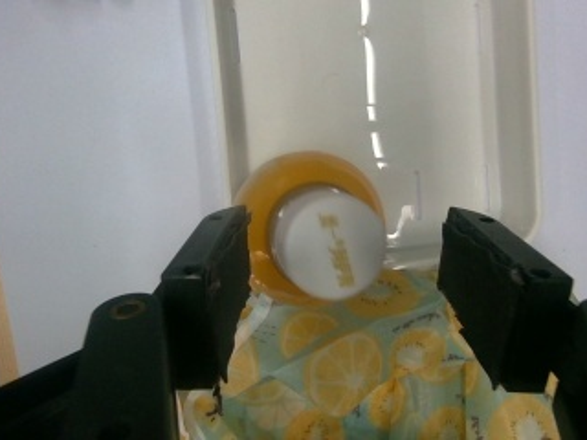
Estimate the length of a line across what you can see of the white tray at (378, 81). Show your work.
Real size ≈ 20.7 cm
Opposite edges: (222, 133), (536, 133)
Size in the image = 536 - 222 = 314 px
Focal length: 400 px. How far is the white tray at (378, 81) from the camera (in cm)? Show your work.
Distance = focal length * real size / size in the image = 400 * 20.7 / 314 = 26.4 cm
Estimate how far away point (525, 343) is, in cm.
7.3
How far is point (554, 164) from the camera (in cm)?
30.6
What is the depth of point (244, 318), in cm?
21.3
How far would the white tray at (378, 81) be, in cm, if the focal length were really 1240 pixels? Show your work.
Distance = focal length * real size / size in the image = 1240 * 20.7 / 314 = 81.7 cm
